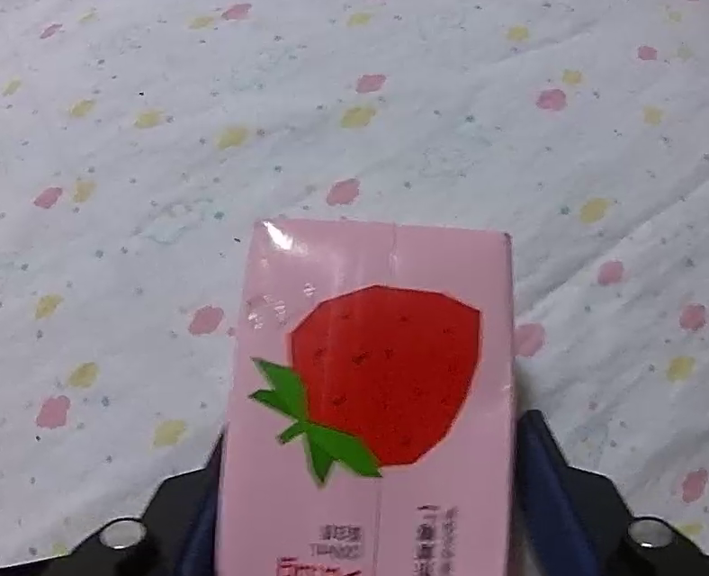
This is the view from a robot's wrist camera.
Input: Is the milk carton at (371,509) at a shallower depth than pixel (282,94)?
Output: Yes
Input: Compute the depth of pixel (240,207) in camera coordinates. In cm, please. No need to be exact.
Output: 14 centimeters
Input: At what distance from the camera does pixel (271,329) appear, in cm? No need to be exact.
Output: 9 centimeters
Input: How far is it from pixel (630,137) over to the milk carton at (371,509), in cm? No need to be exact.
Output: 13 centimeters
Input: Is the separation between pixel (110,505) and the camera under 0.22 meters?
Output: Yes
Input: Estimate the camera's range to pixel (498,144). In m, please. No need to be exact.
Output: 0.14 meters
